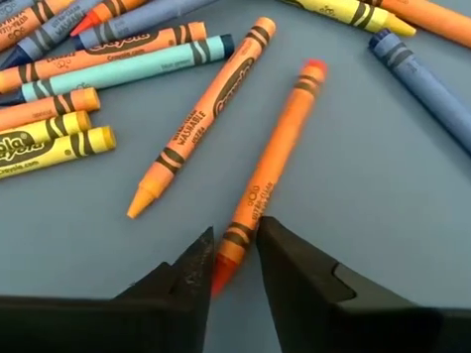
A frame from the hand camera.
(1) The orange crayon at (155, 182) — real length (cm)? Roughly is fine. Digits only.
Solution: 9
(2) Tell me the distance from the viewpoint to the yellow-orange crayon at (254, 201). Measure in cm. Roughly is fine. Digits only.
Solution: 11
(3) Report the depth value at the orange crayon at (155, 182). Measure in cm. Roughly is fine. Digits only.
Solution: 11
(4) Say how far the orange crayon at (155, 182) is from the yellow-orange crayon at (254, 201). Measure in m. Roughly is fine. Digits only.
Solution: 0.03
